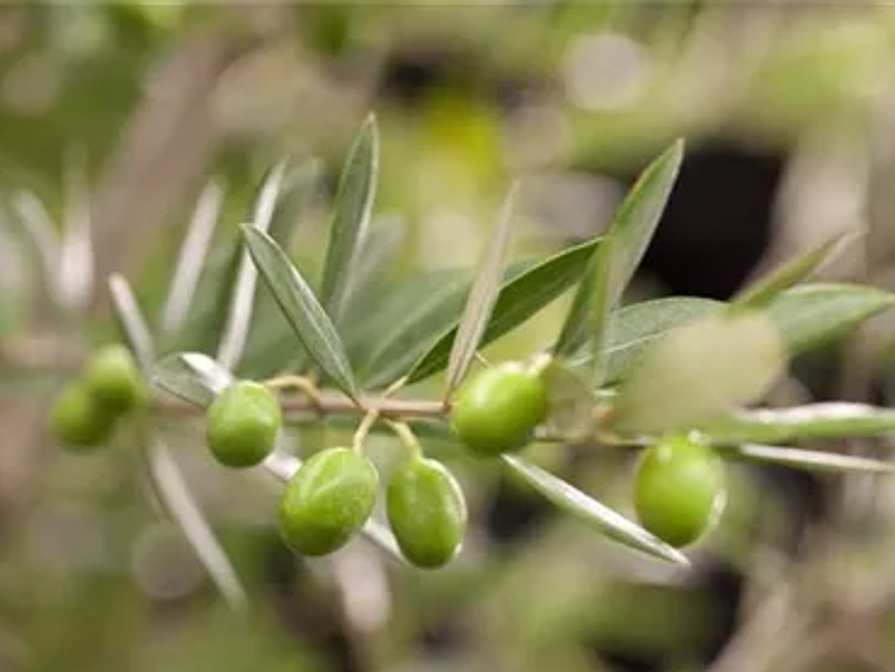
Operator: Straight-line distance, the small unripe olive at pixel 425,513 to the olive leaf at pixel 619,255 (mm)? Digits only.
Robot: 52
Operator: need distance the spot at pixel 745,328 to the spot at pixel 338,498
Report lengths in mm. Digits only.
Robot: 70
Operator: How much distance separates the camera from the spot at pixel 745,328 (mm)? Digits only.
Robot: 385
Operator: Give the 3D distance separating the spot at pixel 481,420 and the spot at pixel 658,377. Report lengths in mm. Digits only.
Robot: 29
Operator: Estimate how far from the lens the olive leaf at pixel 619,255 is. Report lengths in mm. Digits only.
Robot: 411
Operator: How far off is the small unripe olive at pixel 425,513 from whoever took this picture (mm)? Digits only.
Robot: 411
